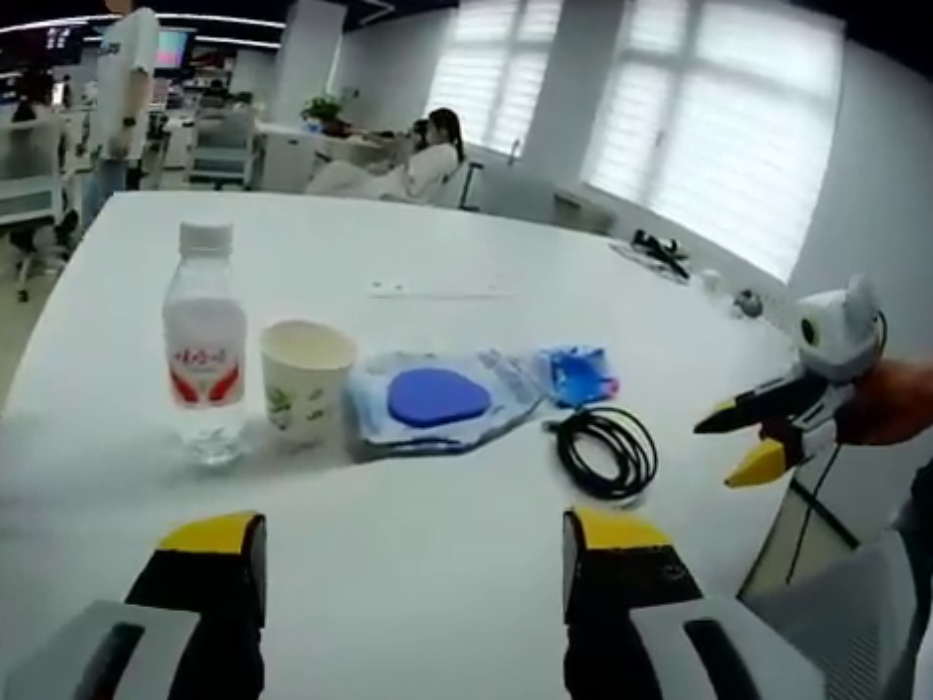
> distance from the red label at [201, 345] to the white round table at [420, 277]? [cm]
51.6 cm.
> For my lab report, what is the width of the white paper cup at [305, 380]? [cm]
6.0 cm.
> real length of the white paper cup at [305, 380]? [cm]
9.7 cm.
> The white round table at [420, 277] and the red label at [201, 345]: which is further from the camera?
The white round table.
